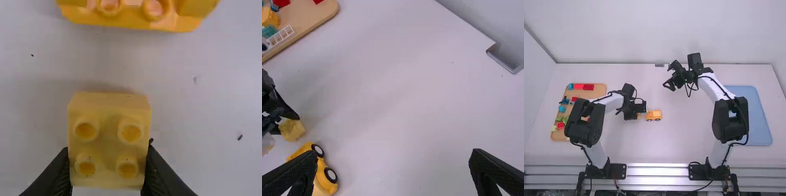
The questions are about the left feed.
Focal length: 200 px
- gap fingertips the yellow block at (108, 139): 2.0 cm
